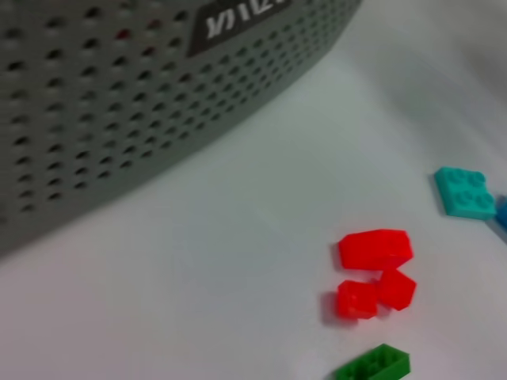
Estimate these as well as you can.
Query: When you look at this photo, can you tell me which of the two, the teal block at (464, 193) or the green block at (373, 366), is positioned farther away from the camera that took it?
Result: The more distant is the teal block.
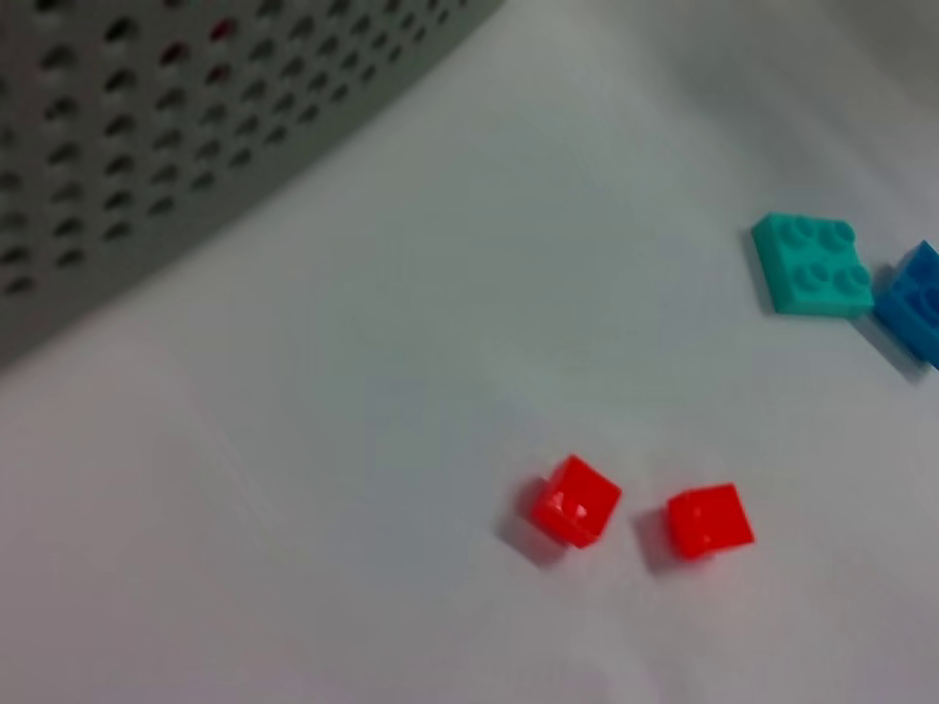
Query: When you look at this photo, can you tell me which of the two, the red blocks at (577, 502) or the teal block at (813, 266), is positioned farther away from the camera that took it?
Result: The more distant is the teal block.
